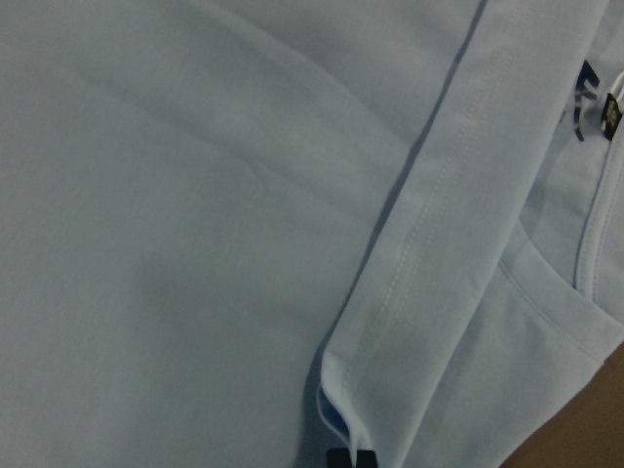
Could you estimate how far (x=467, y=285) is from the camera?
18.1cm

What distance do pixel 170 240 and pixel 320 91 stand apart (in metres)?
0.09

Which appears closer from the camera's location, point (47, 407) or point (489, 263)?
point (47, 407)

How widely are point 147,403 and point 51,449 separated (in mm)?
36

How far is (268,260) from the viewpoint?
17.6 cm

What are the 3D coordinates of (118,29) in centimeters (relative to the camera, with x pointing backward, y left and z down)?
(-18.2, 7.9, -8.2)

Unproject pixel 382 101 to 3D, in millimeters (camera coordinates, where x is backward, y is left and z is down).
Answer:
(-190, -29, -55)

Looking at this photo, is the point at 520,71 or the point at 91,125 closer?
the point at 91,125

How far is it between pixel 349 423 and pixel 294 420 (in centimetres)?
2.2

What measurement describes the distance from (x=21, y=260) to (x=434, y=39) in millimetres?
189

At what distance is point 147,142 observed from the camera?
0.18 meters

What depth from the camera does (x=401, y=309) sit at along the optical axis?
0.17m

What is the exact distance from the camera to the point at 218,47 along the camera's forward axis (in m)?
0.19

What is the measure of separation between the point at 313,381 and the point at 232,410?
32mm

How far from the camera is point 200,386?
0.549 feet

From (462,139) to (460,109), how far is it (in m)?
0.01

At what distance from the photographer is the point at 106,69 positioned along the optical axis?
0.18 m

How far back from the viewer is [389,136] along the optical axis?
188 millimetres

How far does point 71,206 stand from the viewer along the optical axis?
17.1 centimetres

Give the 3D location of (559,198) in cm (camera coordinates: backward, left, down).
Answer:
(-19.2, -10.5, -1.5)
